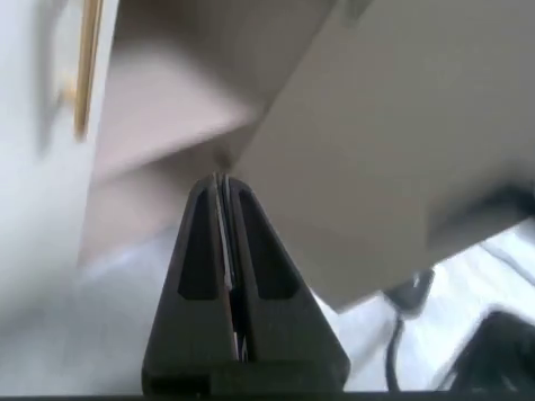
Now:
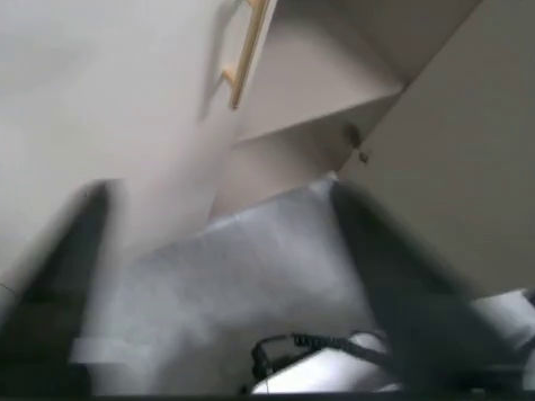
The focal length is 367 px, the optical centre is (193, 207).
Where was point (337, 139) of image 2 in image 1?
[210, 164]
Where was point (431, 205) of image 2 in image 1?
[305, 223]
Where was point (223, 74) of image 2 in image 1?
[61, 93]
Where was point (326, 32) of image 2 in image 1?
[184, 56]
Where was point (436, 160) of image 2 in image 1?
[303, 179]
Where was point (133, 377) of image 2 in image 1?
out of view
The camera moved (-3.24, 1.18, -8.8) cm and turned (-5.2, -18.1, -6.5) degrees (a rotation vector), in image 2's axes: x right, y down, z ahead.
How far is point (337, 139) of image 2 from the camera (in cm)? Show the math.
Same point in image 1: (210, 164)
Lens distortion: small
With the camera's turn undone = (210, 164) rotated by (5.2, 18.1, 6.5) degrees = (341, 135)
Parallax in x = 341 - 337 = 4 px, too small to triangulate
Depth by eye: about 90.3 cm
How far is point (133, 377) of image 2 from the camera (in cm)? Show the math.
Same point in image 1: out of view, so can't triangulate
Depth by eye: about 84.8 cm
